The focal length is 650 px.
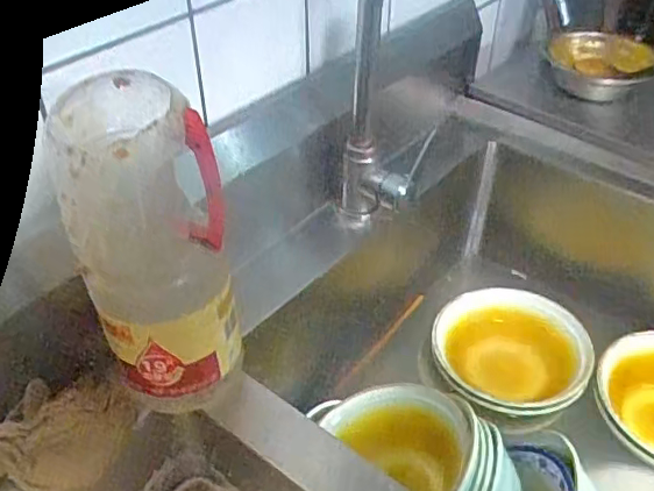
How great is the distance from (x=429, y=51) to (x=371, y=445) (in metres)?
0.508

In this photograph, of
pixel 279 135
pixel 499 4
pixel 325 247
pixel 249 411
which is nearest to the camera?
pixel 249 411

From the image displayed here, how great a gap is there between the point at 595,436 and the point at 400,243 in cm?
35.0

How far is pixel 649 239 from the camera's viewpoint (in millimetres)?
982

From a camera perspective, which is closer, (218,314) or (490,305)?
(218,314)

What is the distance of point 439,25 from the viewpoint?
84.7cm

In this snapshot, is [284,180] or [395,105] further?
[395,105]

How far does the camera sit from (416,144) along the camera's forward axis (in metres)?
0.862

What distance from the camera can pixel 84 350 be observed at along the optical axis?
1.748 ft

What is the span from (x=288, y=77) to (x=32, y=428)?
0.427 metres

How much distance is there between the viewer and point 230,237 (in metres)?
0.774

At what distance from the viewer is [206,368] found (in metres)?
0.514

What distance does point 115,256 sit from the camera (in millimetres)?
431

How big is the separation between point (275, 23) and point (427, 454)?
1.651 ft

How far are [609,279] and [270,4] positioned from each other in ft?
2.282

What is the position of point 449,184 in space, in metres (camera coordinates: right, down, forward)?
(0.169, -0.084, 0.896)

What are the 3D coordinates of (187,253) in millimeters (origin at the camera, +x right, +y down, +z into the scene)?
(-100, 5, 468)

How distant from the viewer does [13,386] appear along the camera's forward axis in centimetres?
51.7

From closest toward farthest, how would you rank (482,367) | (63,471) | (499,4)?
(63,471) → (482,367) → (499,4)

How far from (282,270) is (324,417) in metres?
0.180

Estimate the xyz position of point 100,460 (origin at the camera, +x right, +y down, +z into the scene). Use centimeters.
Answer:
(-17.0, 16.1, 48.9)

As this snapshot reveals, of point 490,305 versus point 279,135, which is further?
point 490,305

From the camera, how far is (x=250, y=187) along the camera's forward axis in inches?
29.52
